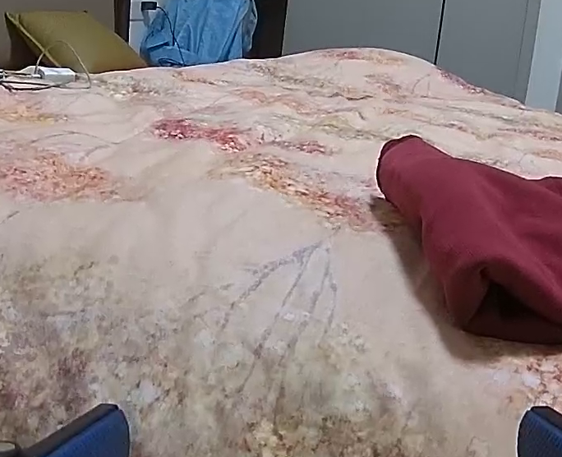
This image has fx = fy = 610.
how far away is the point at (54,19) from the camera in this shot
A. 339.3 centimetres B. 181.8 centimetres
B
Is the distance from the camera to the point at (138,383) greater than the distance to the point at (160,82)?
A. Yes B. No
B
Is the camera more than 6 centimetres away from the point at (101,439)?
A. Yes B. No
A
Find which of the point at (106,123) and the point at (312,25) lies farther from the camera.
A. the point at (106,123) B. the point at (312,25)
B
